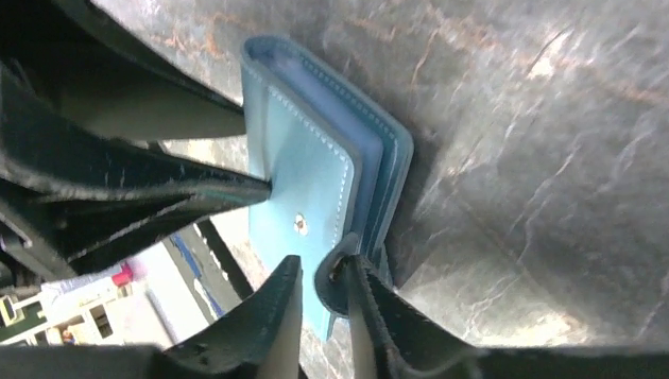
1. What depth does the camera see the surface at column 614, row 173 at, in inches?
3.7 inches
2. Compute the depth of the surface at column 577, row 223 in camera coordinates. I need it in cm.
10.3 centimeters
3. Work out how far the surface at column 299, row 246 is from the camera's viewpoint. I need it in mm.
182 millimeters
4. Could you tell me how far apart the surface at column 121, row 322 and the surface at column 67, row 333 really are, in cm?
335.1 centimeters
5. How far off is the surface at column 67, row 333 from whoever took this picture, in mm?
3395 millimeters
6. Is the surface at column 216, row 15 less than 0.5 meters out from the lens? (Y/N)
Y
